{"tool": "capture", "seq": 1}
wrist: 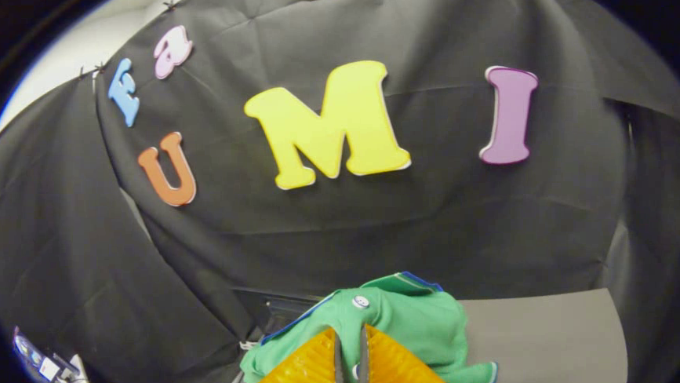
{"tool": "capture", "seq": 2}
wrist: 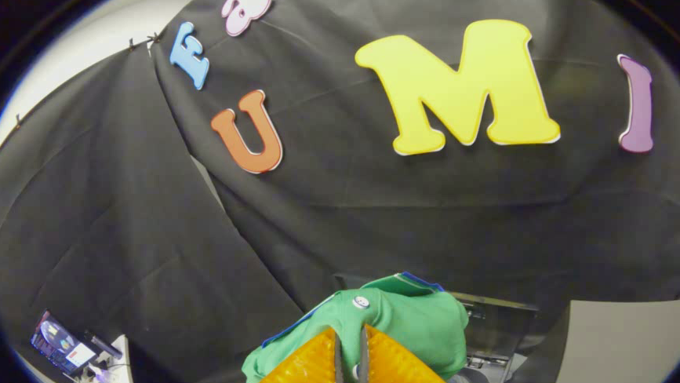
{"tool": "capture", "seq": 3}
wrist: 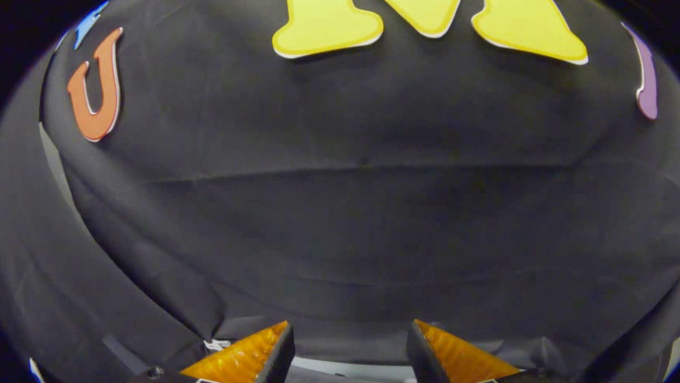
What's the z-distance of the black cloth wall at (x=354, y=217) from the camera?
39.4 centimetres
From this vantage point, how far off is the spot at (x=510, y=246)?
35.2 centimetres
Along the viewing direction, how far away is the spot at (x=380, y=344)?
66.2 centimetres
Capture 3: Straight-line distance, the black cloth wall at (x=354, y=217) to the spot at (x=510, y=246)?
27.8 centimetres
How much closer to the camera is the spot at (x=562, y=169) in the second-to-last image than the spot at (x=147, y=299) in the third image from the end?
47.3 centimetres
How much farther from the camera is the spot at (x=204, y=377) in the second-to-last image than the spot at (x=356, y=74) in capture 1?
43.6 centimetres
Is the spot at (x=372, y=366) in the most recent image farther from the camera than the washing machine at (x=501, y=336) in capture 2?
yes
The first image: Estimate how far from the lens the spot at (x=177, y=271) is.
103.8 centimetres
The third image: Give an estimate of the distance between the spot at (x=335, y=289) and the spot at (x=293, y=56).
51.9 centimetres
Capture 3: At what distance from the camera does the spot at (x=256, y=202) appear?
42.3 centimetres
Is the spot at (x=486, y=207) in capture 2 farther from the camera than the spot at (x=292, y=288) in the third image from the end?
no
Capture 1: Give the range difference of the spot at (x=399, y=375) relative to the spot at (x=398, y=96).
-45.7 centimetres
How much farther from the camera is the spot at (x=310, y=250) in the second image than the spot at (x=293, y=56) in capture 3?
77.6 centimetres
